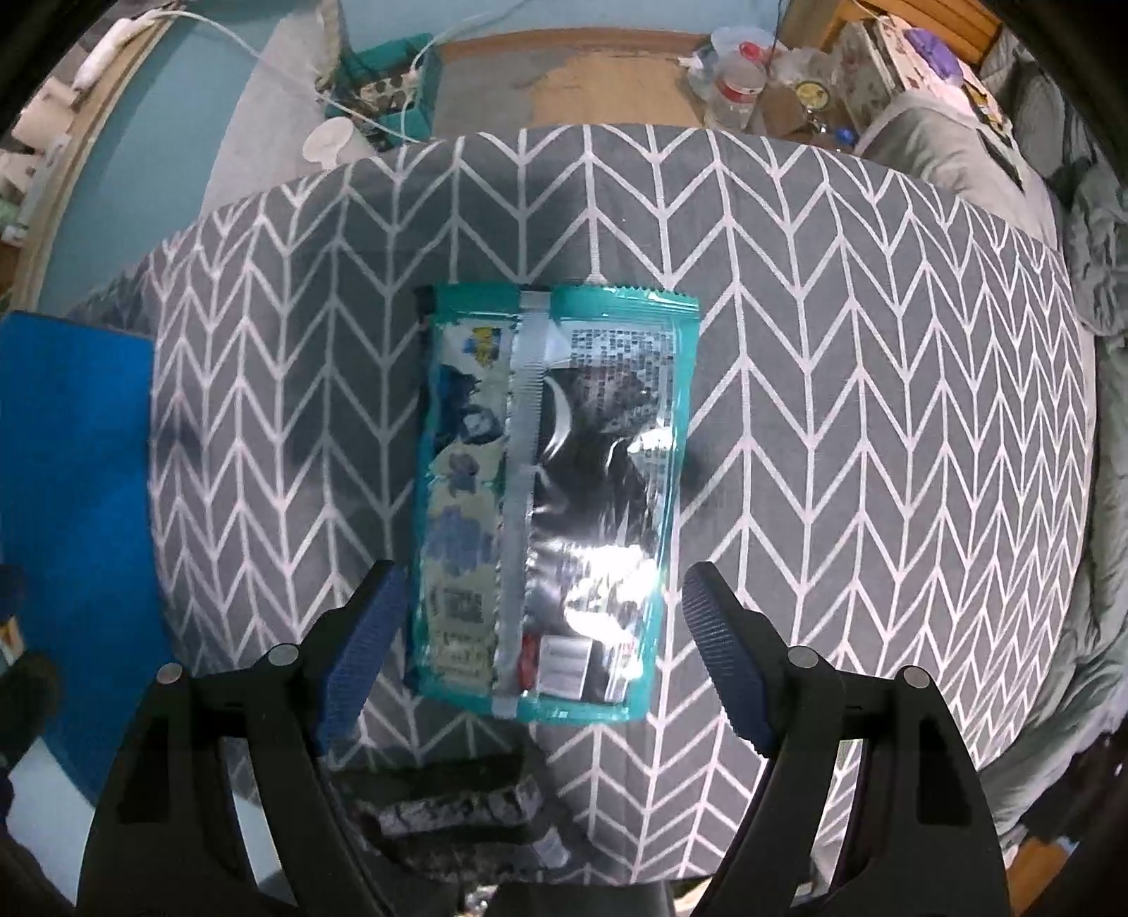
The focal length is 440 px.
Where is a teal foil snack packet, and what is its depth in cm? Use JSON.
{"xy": [558, 399], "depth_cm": 13.1}
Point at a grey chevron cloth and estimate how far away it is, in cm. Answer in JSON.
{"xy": [887, 463], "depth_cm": 13.9}
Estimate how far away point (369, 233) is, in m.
0.155
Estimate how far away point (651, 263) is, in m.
0.146
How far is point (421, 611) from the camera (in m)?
0.147
